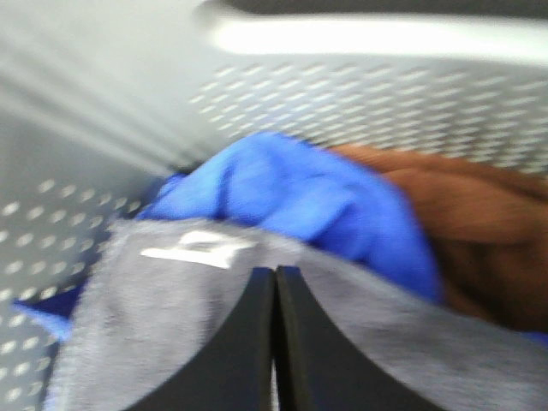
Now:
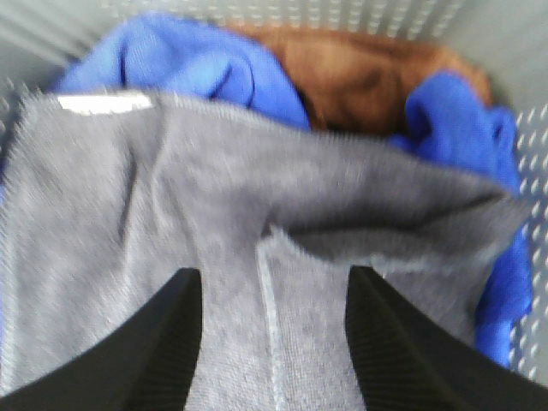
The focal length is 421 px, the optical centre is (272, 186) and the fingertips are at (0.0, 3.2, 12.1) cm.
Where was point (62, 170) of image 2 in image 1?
[136, 314]
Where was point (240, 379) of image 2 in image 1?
out of view
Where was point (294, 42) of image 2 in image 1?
[425, 177]
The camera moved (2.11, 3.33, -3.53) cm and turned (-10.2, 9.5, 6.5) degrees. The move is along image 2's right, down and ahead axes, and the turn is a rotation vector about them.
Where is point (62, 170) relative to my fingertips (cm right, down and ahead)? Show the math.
In image 1: (136, 314)
Lens distortion: small
Corrected for the turn = (136, 314) rotated by (10.2, -9.5, -6.5) degrees = (73, 260)
Disparity in y = 260 - 170 = 90 px
Pixels from centre = 260 - 186 = 74 px
Depth = (focal length * move down - pixels from centre * move ahead) / disparity = (421 * 3.33 - 74 * (-3.53)) / 90 = (1401.93 - (-261.22)) / 90 = 1663.15 / 90 = 18.5 cm
Right of the camera = (x - centre x) * depth / focal length = (62 - 272) * 18.5 / 421 = -9.2 cm
Down from the camera = (y - centre y) * depth / focal length = (170 - 186) * 18.5 / 421 = -0.7 cm
From the fingertips = (right, down, depth) - fingertips = (-9.2, -0.7, 18.5) - (0.0, 3.2, 12.1) = (-9.2, -3.9, 6.4) cm
Is that point where the fingertips would close? no
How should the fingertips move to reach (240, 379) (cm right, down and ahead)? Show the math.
In image 1: out of view, so can't triangulate
Estimated depth ~ 18.9 cm
Right of the camera = (x - centre x) * depth / focal length = (240 - 272) * 18.9 / 421 = -1.4 cm
Down from the camera = (y - centre y) * depth / focal length = (379 - 186) * 18.9 / 421 = 8.7 cm
From the fingertips = (right, down, depth) - fingertips = (-1.4, 8.7, 18.9) - (0.0, 3.2, 12.1) = (-1.4, 5.5, 6.8) cm
Is that point where the fingertips would close? no
